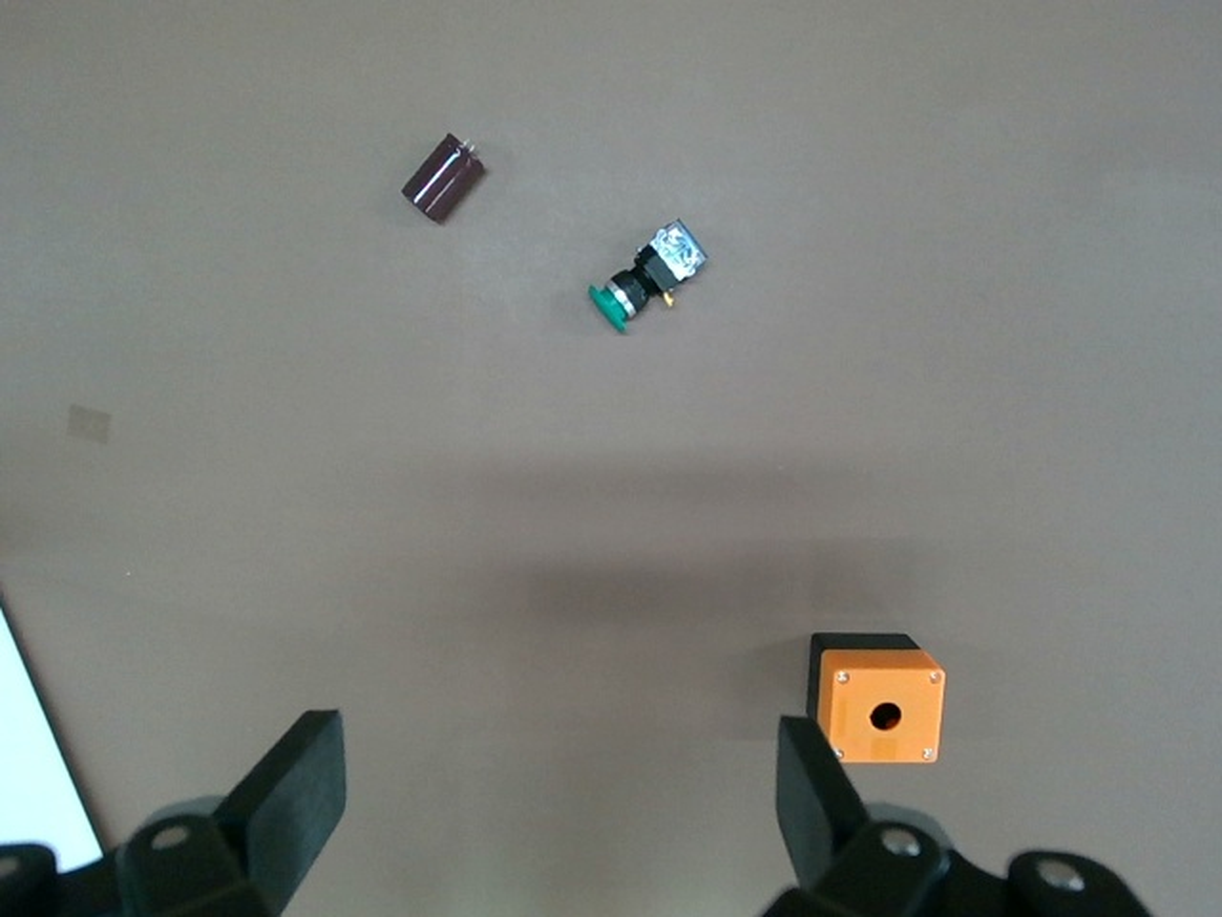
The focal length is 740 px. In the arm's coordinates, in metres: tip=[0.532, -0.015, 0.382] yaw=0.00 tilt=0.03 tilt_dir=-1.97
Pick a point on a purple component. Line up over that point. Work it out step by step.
Purple component: pixel (451, 167)
Where the gripper would land: (602, 466)
Offset right in the picture ≈ -0.097 m
Offset up in the picture ≈ 0.205 m
Picture right, in the arm's axes = (cos(yaw), sin(yaw)) = (cos(0.00), sin(0.00)) = (1.000, 0.000)
Picture up, in the arm's axes = (-sin(yaw), cos(yaw)) = (0.000, 1.000)
Move = offset right × picture right + offset up × picture up = -0.097 × (1.000, 0.000) + 0.205 × (0.000, 1.000) = (-0.097, 0.205) m
New position = tip + move = (0.532, -0.015) + (-0.097, 0.205) = (0.435, 0.190) m
Length of the move = √((-0.097)² + 0.205²) = 0.227 m
Lined up before the move (within 0.02 m)? 0.227 ≥ 0.02, so no
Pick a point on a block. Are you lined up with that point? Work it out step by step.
Block: pixel (875, 688)
Where the gripper would land: (602, 466)
Offset right in the picture ≈ 0.189 m
Offset up in the picture ≈ -0.149 m
Picture right, in the arm's axes = (cos(yaw), sin(yaw)) = (cos(0.00), sin(0.00)) = (1.000, 0.000)
Picture up, in the arm's axes = (-sin(yaw), cos(yaw)) = (0.000, 1.000)
Move = offset right × picture right + offset up × picture up = 0.189 × (1.000, 0.000) + (-0.149) × (0.000, 1.000) = (0.189, -0.149) m
New position = tip + move = (0.532, -0.015) + (0.189, -0.149) = (0.721, -0.164) m
Length of the move = √(0.189² + (-0.149)²) = 0.241 m
Lined up (within 0.02 m)? 0.241 ≥ 0.02, so no
